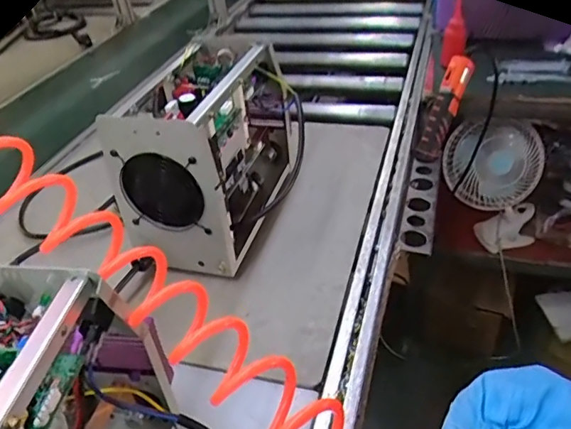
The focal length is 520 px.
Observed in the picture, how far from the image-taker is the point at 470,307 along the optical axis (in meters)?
1.363

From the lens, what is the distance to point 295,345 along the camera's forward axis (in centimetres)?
61.0

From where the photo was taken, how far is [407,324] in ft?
4.746

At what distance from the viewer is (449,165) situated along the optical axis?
1.168 metres

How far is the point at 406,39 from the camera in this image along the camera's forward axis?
155.2 cm

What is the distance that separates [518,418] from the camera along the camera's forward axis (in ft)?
0.925

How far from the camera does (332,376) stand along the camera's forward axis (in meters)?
0.580

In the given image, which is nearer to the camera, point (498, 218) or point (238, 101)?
point (238, 101)

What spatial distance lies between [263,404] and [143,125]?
0.341 meters

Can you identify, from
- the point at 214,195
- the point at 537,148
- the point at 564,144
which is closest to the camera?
the point at 214,195

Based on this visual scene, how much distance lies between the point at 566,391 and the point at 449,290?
3.689ft

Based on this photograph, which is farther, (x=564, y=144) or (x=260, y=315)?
(x=564, y=144)

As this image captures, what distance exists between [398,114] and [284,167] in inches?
13.05

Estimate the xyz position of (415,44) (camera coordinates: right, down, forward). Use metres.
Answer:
(0.393, -0.516, 1.564)

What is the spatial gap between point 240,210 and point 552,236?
783 mm

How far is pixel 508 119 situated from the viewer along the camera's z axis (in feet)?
3.510

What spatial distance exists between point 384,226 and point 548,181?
0.701m

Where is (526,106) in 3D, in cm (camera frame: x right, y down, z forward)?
(46.2, -20.8, 98.8)

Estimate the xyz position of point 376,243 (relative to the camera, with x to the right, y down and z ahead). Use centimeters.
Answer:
(13.6, 4.4, 77.1)

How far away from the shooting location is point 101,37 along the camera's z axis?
1.715 meters

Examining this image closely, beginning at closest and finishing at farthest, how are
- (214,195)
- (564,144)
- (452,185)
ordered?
(214,195) < (452,185) < (564,144)

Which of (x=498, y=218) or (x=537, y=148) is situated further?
(x=498, y=218)

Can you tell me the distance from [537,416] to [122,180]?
0.530m
